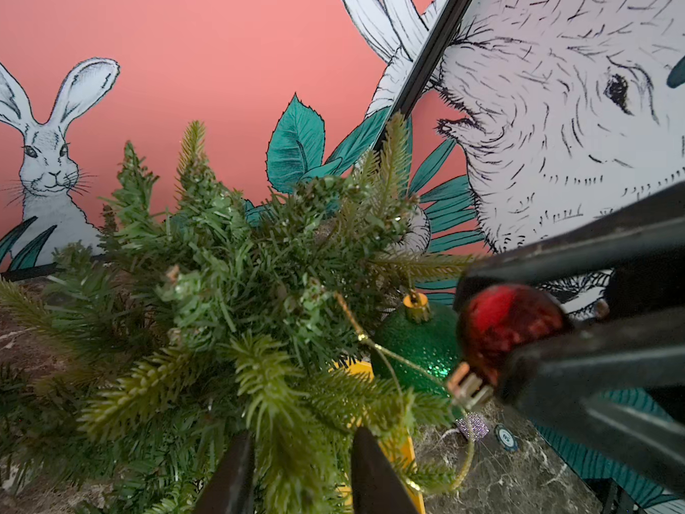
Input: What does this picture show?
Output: A dark gripper holds a shiny red bauble beside artificial evergreen branches and a green bauble, in front of a pink wall with drawings of animals and leaves.
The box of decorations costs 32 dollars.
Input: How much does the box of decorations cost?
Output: 32 dollars
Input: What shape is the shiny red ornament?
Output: Round, like a ball
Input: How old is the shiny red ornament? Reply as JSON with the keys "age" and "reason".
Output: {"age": null, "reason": "The photo can't show how old the ornament is."}
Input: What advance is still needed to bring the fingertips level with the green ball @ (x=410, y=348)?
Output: 6.4 centimetres
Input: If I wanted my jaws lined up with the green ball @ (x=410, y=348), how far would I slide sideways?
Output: right 5.2 centimetres
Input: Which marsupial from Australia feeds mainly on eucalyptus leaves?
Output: The koala
